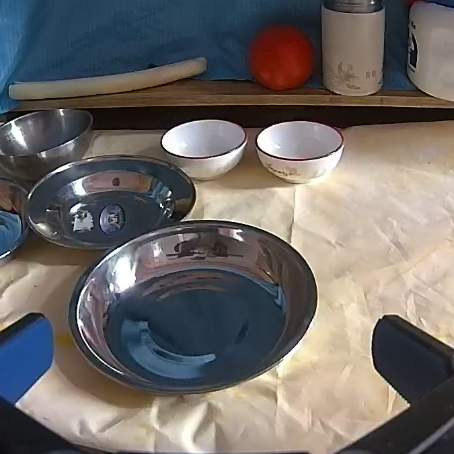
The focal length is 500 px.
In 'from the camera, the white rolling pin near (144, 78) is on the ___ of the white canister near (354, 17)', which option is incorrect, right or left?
Right
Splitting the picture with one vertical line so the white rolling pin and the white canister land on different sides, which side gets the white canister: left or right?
Right
